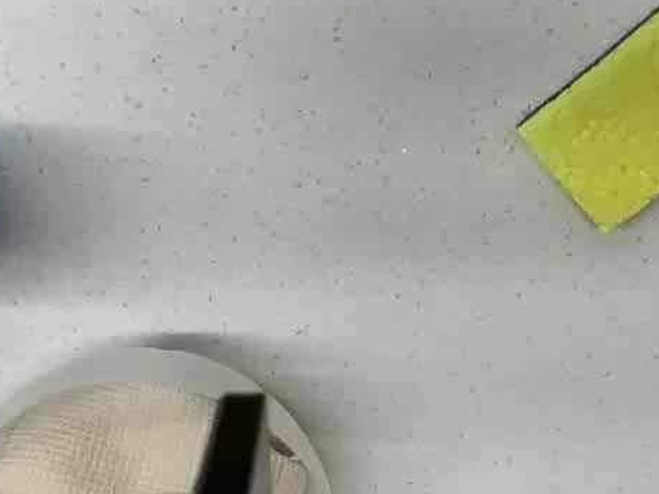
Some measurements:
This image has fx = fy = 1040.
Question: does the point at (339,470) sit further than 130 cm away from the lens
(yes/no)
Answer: No

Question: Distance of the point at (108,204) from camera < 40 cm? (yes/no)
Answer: No

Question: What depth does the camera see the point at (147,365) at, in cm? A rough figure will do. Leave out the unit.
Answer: 50

